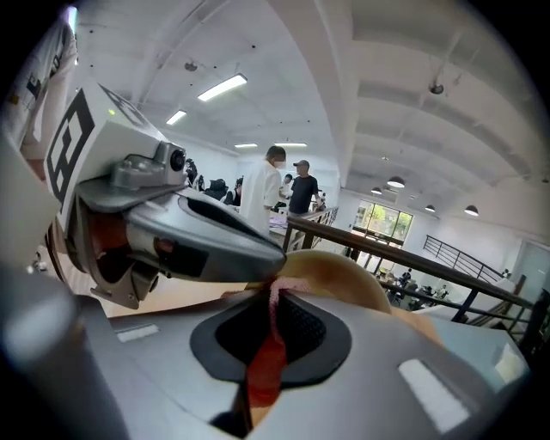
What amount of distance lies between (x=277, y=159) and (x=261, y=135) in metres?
5.63

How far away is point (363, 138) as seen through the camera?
11.554 ft

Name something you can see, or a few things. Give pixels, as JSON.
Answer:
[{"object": "bowl", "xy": [339, 272]}, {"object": "pink cloth", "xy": [272, 325]}]

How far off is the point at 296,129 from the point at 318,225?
5.18m

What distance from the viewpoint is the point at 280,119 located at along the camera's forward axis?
395.0cm

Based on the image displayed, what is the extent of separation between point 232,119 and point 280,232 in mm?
5474

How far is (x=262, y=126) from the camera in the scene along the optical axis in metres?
4.69

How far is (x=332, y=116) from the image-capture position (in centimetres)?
118.9

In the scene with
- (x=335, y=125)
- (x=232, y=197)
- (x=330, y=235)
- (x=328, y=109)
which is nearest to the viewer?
(x=330, y=235)

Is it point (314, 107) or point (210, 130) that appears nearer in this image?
point (314, 107)

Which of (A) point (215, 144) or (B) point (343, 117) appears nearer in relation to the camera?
(B) point (343, 117)

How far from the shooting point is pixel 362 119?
8.890 ft

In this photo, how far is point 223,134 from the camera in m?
5.42

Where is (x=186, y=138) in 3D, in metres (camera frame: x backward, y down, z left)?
(-4.359, -3.665, 3.803)

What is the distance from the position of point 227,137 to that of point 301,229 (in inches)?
273.51

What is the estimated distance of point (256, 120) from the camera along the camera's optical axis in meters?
4.26

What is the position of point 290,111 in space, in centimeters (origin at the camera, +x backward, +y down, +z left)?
(-335.4, -358.1, -49.3)

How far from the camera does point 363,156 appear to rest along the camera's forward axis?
179.96 inches
